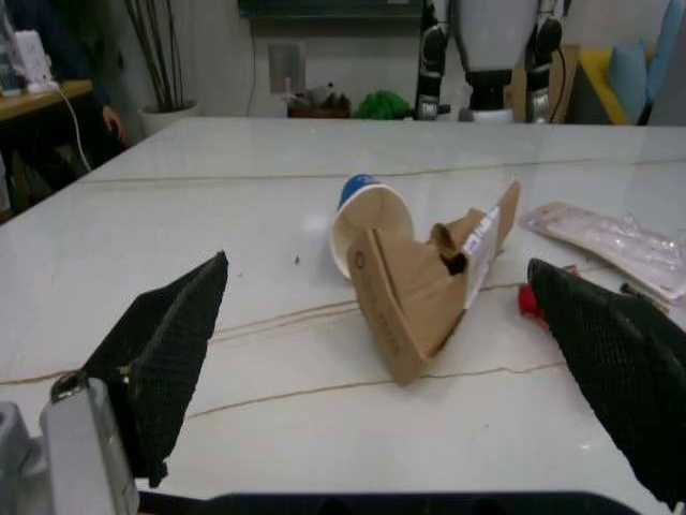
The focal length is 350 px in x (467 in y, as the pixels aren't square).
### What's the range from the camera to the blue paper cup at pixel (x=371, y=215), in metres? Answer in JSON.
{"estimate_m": 0.373}

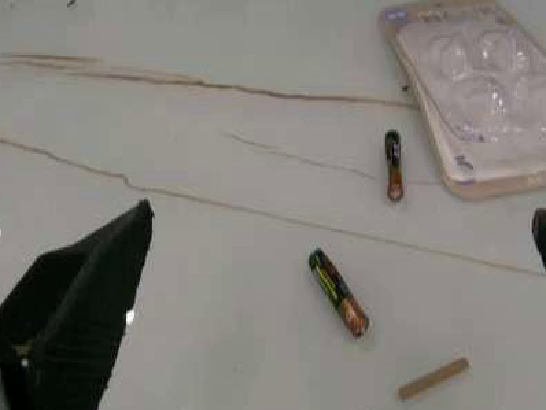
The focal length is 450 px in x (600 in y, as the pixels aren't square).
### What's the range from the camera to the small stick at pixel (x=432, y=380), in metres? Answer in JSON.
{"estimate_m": 0.201}

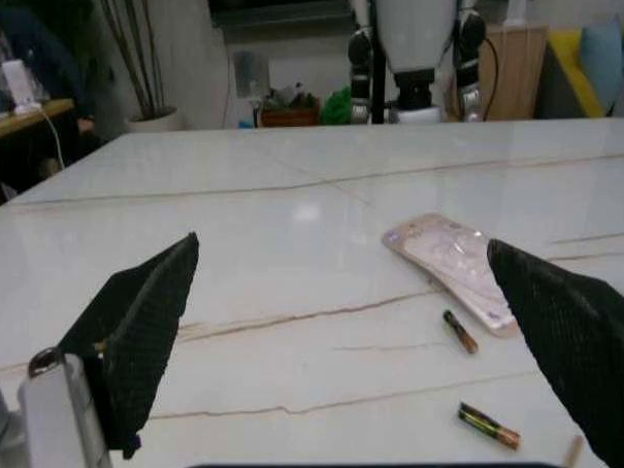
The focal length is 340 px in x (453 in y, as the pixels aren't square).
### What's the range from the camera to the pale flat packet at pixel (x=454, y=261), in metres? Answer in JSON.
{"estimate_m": 0.401}

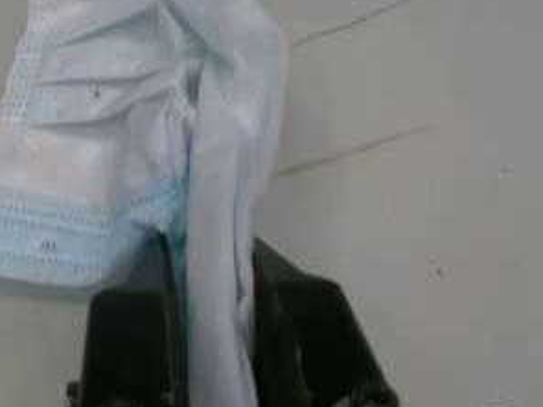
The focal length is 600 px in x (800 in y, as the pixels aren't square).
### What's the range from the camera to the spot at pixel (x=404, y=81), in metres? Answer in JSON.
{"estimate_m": 0.168}

